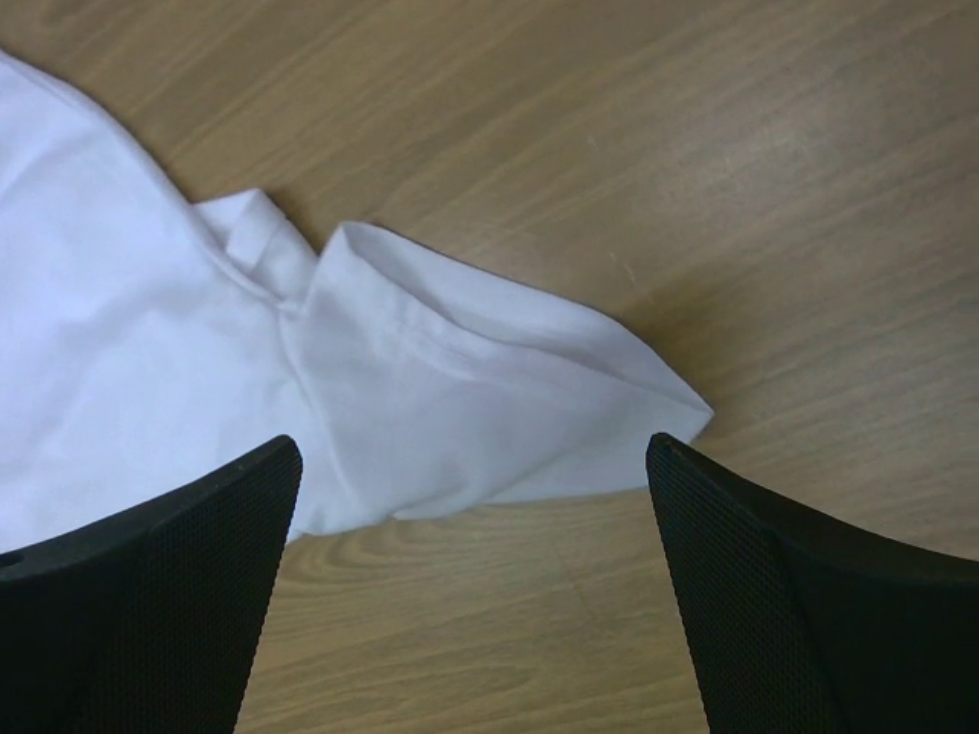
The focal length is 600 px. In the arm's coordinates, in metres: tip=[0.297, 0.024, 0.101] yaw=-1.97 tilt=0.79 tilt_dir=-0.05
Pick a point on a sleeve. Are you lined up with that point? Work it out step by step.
Sleeve: pixel (476, 390)
Where the gripper would land if lowered straight down: (536, 402)
Error right in the image: about -0.025 m
Error up in the image: about 0.003 m
Image right, in the arm's axes = (cos(yaw), sin(yaw)) = (cos(-1.97), sin(-1.97)) = (-0.389, -0.921)
Image up, in the arm's axes = (-sin(yaw), cos(yaw)) = (0.921, -0.389)
Move = error right * image right + error up * image up = -0.025 * (-0.389, -0.921) + 0.003 * (0.921, -0.389) = (0.012, 0.022) m
Target = tip + move = (0.297, 0.024) + (0.012, 0.022) = (0.309, 0.046) m
Distance to move = sqrt(0.012^2 + 0.022^2) = 0.025 m
Lined up (within 0.02 m)? 0.025 >= 0.02, so no
